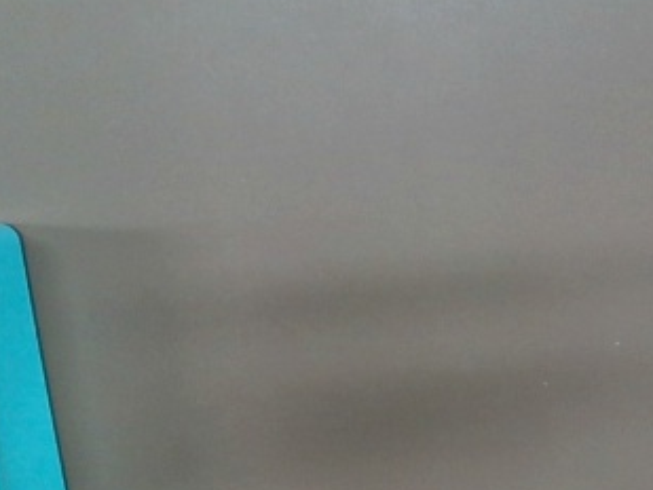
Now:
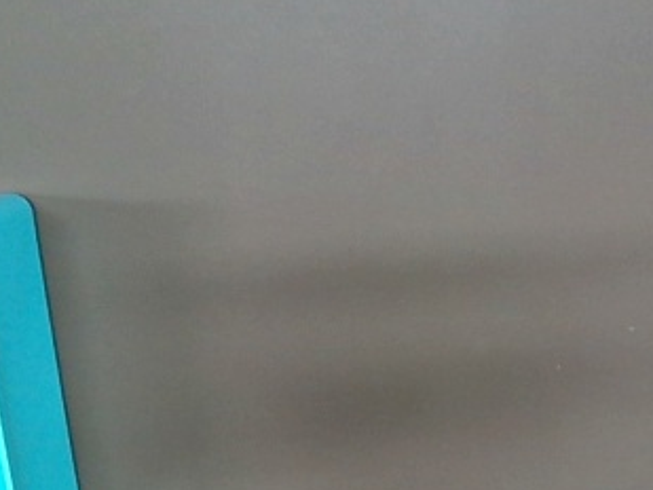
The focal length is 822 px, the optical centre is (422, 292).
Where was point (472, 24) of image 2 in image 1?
[449, 45]
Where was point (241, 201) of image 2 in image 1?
[226, 226]
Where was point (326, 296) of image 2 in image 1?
[312, 318]
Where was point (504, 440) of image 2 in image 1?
[493, 457]
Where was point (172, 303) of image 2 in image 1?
[159, 328]
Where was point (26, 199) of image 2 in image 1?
[13, 229]
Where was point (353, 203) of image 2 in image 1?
[337, 225]
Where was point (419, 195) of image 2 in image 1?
[402, 215]
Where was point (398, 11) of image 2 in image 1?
[375, 35]
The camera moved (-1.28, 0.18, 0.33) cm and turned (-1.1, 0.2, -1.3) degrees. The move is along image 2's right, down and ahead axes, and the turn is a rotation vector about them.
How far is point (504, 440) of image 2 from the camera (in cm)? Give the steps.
Same point in image 1: (493, 457)
Lens distortion: small
Without the rotation = (493, 457) rotated by (1.1, -0.2, 1.3) degrees = (486, 442)
Disparity in x = 486 − 504 = -18 px
Pixels from centre = 486 − 422 = 64 px
Depth = (focal length × move right − pixels from centre × move ahead) ÷ disparity = (822 × (-1.28) − 64 × 0.33) ÷ (-18) = (-1052.16 − 21.12) ÷ (-18) = -1073.28 ÷ (-18) = 59.6 cm
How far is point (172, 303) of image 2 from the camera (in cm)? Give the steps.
Same point in image 1: (159, 328)
Lens distortion: small
Without the rotation = (159, 328) rotated by (1.1, -0.2, 1.3) degrees = (155, 306)
Disparity in x = 155 − 172 = -17 px
Pixels from centre = 155 − 422 = -267 px
Depth = (focal length × move right − pixels from centre × move ahead) ÷ disparity = (822 × (-1.28) − (-267) × 0.33) ÷ (-17) = (-1052.16 − (-88.11)) ÷ (-17) = -964.05 ÷ (-17) = 56.7 cm
